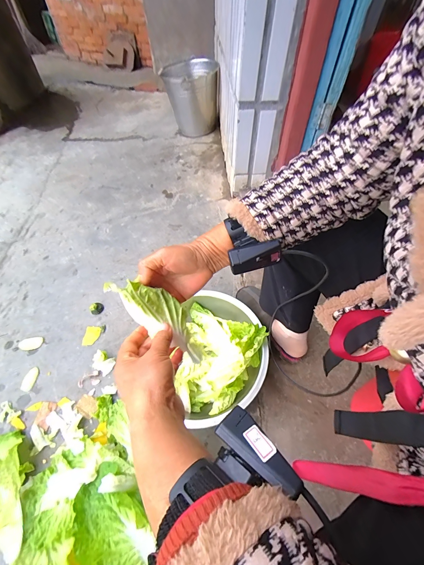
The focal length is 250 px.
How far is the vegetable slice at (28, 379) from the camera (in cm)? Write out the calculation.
Edge pixels: (36, 367), (23, 392)
True span: about 7.9 cm
Span in the image = sqrt((36 - 23)^2 + (392 - 367)^2) = 28 px
Depth = focal length * true span / span in the image = 250 * 7.9 / 28 = 70.5 cm
